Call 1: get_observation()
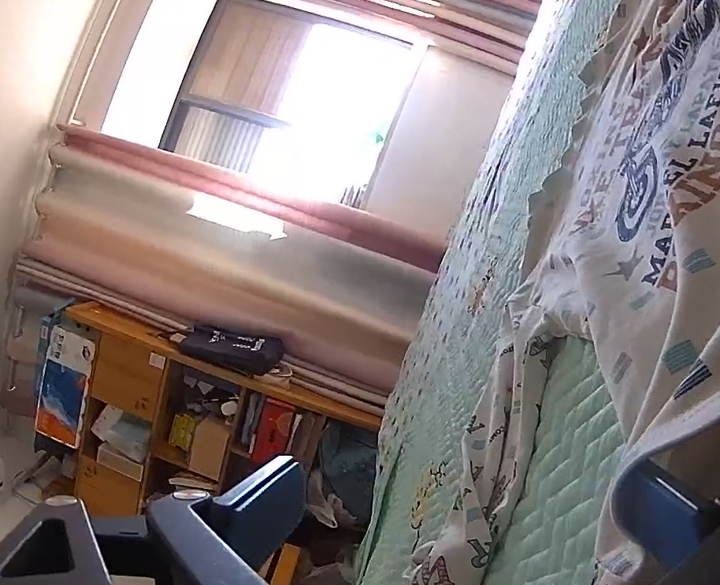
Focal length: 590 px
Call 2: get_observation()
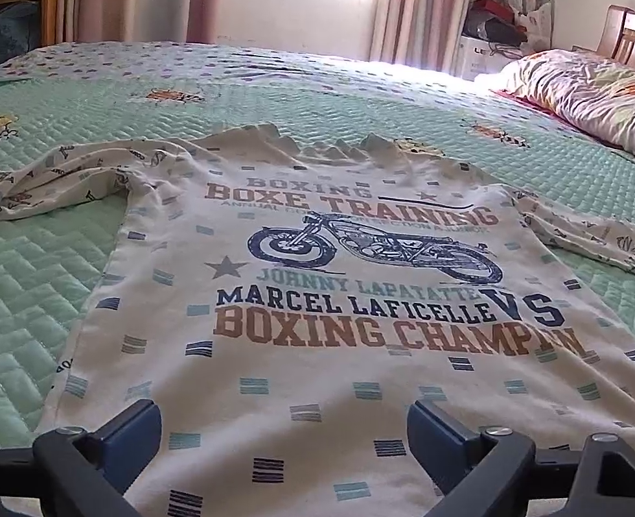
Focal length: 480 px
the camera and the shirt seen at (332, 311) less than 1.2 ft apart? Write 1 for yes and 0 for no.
1
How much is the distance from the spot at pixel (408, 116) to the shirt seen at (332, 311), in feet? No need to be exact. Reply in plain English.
The actual distance between the spot at pixel (408, 116) and the shirt seen at (332, 311) is close to 2 ft.
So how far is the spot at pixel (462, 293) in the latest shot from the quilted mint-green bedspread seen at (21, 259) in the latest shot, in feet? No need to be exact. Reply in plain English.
distance from the spot at pixel (462, 293) in the latest shot to the quilted mint-green bedspread seen at (21, 259) in the latest shot is roughly 1 ft
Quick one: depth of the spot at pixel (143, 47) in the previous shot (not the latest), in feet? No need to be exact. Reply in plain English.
From where the picture was taken, the spot at pixel (143, 47) in the previous shot (not the latest) is about 9 ft away.
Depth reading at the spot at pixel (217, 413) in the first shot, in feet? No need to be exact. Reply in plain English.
In camera coordinates, the spot at pixel (217, 413) in the first shot has a depth of 8 ft.
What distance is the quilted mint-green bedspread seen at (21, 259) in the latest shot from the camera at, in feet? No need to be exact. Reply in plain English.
The quilted mint-green bedspread seen at (21, 259) in the latest shot sits 1 ft from the camera.
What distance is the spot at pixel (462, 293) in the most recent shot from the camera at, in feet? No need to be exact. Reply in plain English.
The spot at pixel (462, 293) in the most recent shot has a depth from the camera of 1 ft.
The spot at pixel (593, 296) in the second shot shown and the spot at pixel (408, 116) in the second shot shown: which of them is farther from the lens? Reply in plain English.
Given the spot at pixel (593, 296) in the second shot shown and the spot at pixel (408, 116) in the second shot shown, the farther one from the lens is the spot at pixel (408, 116) in the second shot shown.
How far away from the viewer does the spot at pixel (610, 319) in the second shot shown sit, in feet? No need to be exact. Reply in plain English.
Seen from the camera, the spot at pixel (610, 319) in the second shot shown lies at a depth of 1 ft.
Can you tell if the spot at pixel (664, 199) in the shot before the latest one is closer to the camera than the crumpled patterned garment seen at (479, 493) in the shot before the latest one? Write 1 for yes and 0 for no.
1
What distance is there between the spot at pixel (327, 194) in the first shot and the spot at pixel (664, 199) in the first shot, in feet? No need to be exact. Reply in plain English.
The distance of the spot at pixel (327, 194) in the first shot from the spot at pixel (664, 199) in the first shot is about 9 ft.
